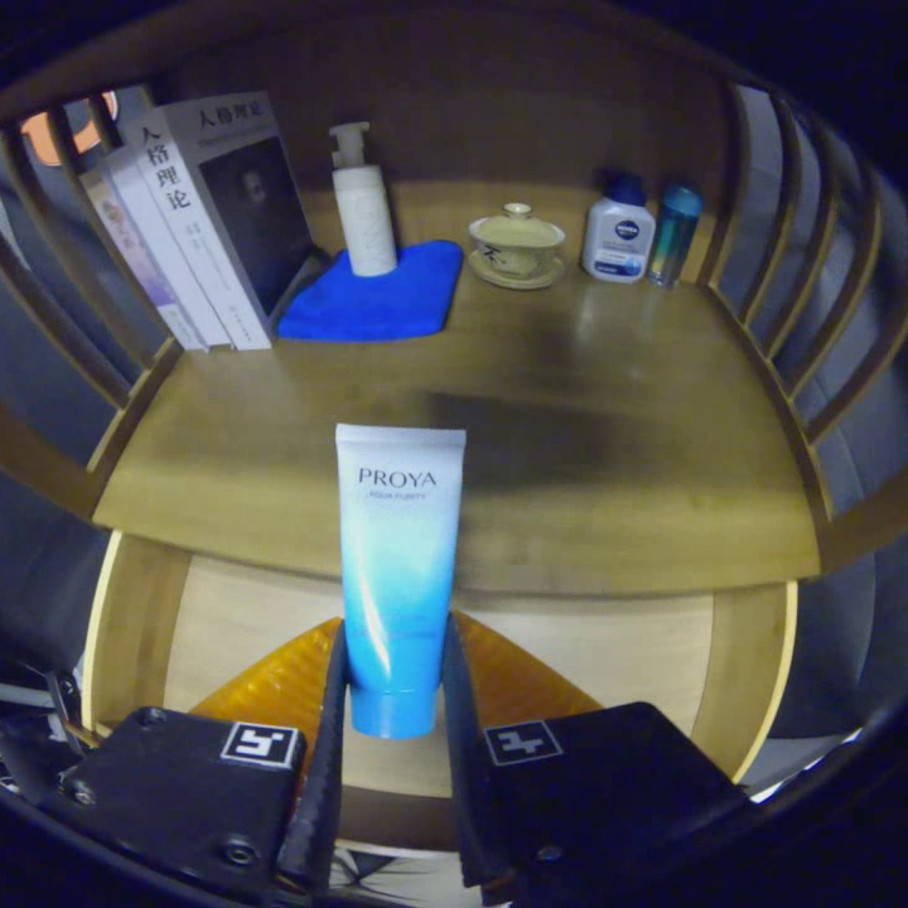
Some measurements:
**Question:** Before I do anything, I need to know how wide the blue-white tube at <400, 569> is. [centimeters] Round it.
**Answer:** Best guess: 3 cm.

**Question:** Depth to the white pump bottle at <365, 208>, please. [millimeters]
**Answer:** Maybe 275 mm.

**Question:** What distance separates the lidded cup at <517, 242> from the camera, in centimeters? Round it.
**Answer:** It's 27 cm away.

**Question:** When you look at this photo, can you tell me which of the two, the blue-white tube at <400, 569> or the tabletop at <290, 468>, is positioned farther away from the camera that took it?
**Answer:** That's the tabletop.

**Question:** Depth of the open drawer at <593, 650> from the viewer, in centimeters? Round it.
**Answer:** Around 26 cm.

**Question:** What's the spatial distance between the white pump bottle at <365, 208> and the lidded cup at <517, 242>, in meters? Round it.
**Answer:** Best guess: 0.13 m.

